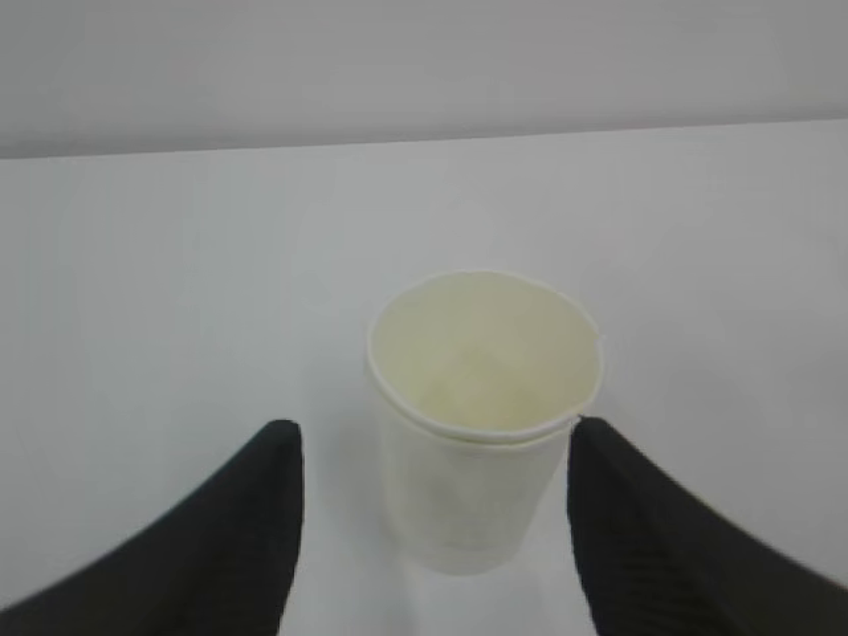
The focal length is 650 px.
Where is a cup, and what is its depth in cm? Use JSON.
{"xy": [486, 361], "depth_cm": 22.7}
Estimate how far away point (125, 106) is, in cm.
43.4
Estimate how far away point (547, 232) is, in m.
0.39
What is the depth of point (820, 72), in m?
0.55
